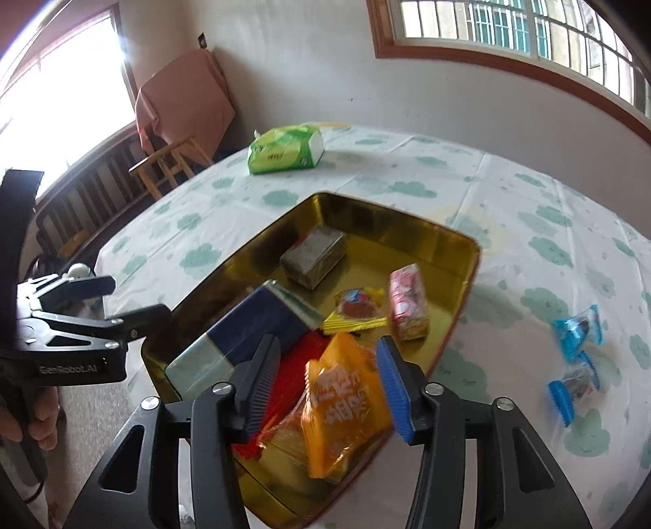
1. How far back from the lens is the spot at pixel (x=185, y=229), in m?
Looks like 0.36 metres.
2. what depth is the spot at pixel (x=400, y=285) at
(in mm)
Estimated at 181 millimetres.
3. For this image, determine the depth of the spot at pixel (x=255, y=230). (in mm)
The spot at pixel (x=255, y=230) sits about 317 millimetres away.
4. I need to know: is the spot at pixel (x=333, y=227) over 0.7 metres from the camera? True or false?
False
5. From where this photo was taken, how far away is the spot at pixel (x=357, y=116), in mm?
Its depth is about 1211 millimetres.
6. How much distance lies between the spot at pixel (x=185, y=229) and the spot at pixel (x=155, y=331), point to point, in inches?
Best guess: 11 inches.
